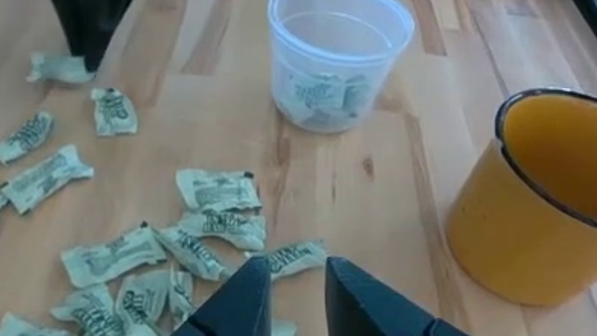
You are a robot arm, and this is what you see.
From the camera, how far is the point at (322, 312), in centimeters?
29.7
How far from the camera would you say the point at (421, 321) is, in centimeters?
7.4
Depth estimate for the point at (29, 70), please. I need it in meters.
0.399
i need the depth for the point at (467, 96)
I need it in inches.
18.5
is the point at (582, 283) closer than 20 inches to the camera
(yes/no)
yes
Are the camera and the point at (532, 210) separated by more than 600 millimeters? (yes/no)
no
